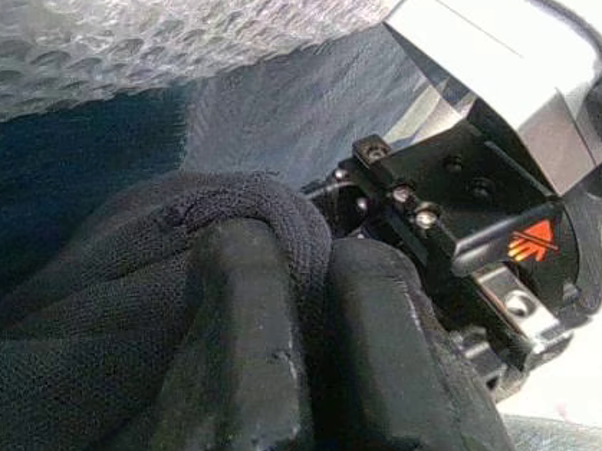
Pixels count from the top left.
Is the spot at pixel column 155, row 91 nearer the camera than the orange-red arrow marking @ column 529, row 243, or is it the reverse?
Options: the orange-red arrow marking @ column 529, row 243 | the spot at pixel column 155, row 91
the orange-red arrow marking @ column 529, row 243
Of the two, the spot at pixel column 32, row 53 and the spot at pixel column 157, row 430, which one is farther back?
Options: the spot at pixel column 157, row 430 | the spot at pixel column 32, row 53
the spot at pixel column 32, row 53
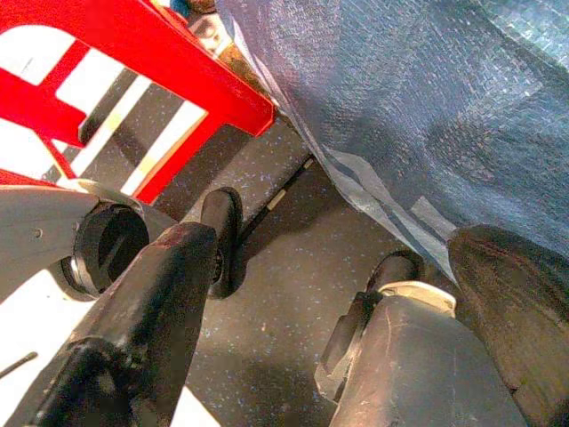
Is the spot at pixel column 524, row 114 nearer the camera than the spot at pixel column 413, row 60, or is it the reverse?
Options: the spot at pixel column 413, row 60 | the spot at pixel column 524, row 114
the spot at pixel column 524, row 114
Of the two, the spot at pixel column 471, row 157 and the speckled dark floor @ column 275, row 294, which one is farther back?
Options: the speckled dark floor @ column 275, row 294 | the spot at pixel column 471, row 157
the speckled dark floor @ column 275, row 294
